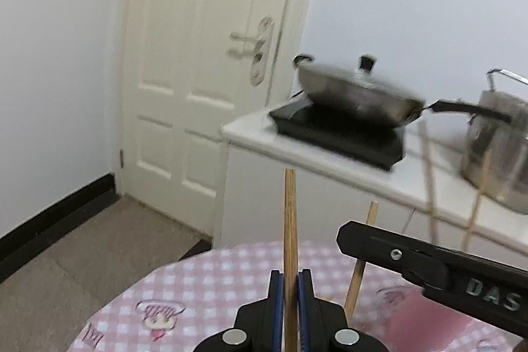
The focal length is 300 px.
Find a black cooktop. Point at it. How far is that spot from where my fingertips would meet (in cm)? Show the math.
Where the fingertips would meet: at (290, 282), depth ≈ 13.1 cm
Black cooktop: at (330, 128), depth ≈ 58.5 cm
Forward = object depth - fingertip depth = 58.5 - 13.1 = 45.4 cm
Right of the fingertips ≈ 7.8 cm
Down from the fingertips ≈ -18.4 cm
Straight-line distance = √(forward² + right² + down²) = √(45.4² + 7.8² + (-18.4)²) = 49.6 cm
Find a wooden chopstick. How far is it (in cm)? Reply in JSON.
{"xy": [292, 302], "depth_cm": 11.1}
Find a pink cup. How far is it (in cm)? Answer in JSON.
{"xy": [421, 326], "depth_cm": 26.8}
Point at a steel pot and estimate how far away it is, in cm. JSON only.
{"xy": [359, 93], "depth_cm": 55.2}
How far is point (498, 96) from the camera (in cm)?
52.9
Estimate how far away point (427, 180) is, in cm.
57.9
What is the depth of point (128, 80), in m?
1.214
